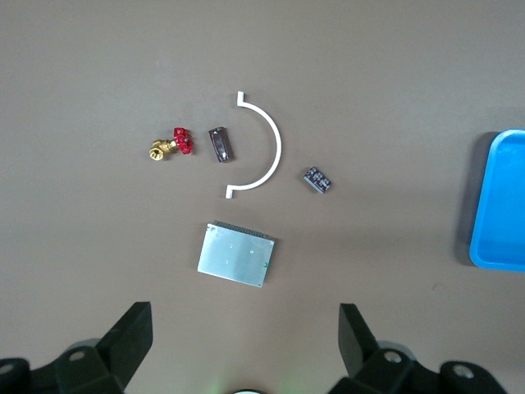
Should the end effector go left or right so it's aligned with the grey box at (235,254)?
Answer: left
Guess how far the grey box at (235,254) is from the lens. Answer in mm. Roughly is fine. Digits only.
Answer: 610
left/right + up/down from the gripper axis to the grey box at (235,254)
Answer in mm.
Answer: left by 47 and down by 79
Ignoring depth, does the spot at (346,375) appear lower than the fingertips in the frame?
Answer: yes
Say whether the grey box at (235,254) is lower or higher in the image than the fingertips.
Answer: higher
